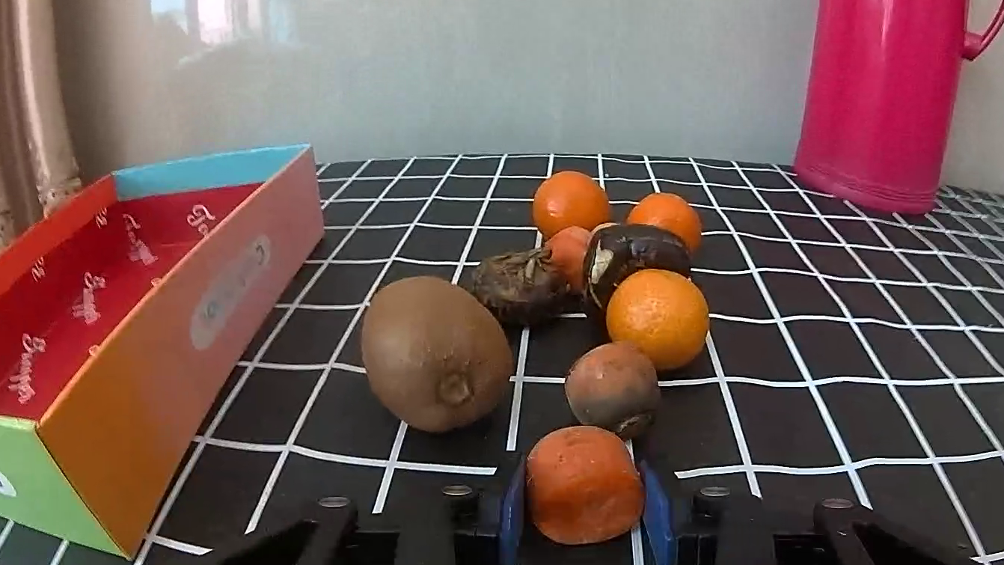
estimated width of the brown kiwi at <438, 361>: 5 cm
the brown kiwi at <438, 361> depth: 16 cm
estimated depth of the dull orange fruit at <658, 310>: 20 cm
